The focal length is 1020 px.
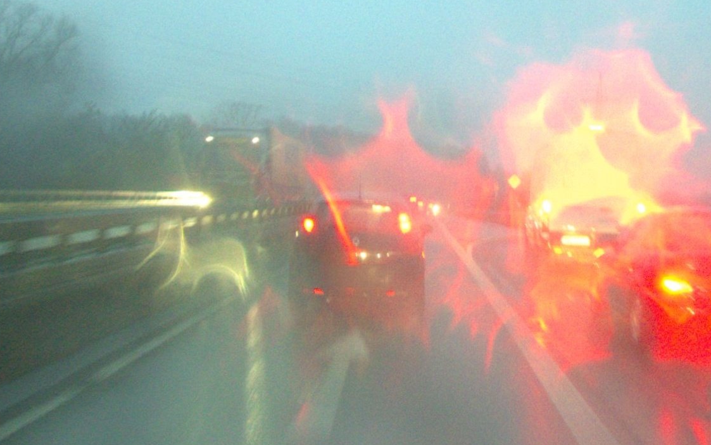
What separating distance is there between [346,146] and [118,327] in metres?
2.96

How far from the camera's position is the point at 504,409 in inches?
274

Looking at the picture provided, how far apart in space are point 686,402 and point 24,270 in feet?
20.4

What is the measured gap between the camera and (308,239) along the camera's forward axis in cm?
1115

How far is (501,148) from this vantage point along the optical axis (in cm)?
5910

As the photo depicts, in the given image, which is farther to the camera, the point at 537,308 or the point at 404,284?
the point at 537,308

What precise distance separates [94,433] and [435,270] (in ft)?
17.6

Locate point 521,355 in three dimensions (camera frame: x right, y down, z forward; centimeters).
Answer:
(153, 117, 938)

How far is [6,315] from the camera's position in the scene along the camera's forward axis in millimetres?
10026

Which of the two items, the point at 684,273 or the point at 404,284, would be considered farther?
the point at 404,284

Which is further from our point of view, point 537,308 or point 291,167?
point 537,308

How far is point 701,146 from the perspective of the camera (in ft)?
28.7

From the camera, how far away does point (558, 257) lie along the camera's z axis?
737 inches

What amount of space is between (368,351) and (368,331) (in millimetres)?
198

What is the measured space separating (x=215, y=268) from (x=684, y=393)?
28.8ft

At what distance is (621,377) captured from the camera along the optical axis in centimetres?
854

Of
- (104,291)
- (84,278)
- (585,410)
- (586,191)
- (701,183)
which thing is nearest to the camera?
(585,410)

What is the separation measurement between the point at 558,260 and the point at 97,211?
370 inches

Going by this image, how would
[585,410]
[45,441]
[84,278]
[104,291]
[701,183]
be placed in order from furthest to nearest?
[104,291]
[84,278]
[701,183]
[585,410]
[45,441]

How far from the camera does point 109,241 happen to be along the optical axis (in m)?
12.6

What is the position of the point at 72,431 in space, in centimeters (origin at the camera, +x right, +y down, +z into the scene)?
(-162, 114, 602)

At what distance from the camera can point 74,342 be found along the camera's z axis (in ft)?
29.6

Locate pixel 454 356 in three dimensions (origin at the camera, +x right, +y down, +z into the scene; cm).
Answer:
(88, 113, 911)
